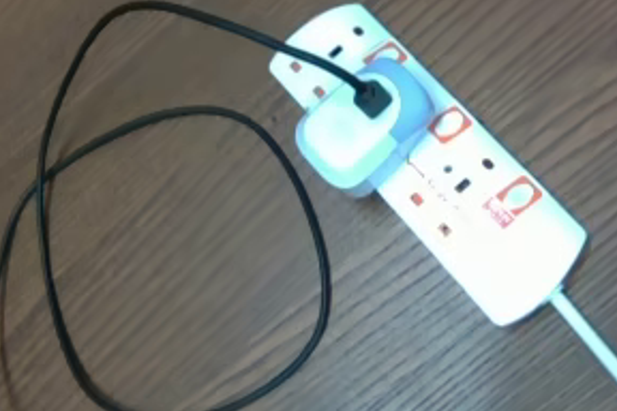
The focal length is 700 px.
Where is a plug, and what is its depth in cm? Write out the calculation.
Location: (358, 129)
Edges: (318, 172), (414, 77)
Size in the image = √((414 − 318)² + (172 − 77)²) = 135 px
Real size ≈ 6.8 cm
Depth = focal length × real size / size in the image = 700 × 6.8 / 135 = 35.3 cm
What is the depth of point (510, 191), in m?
0.357
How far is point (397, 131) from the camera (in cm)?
34.7
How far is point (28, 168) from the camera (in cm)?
48.3
